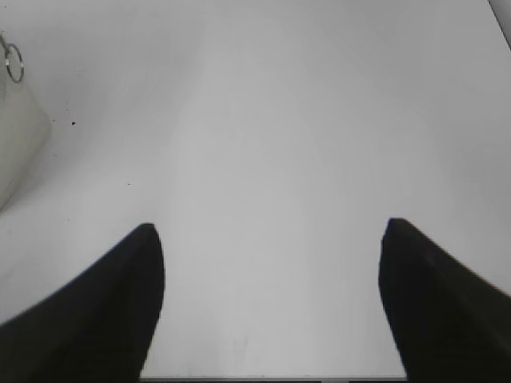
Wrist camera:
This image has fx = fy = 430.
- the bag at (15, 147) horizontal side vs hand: Left.
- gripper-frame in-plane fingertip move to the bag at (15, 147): 0.205 meters left and 0.060 meters down.
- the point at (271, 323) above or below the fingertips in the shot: Below.
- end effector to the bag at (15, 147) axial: 0.236 meters.
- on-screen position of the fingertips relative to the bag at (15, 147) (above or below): Below.
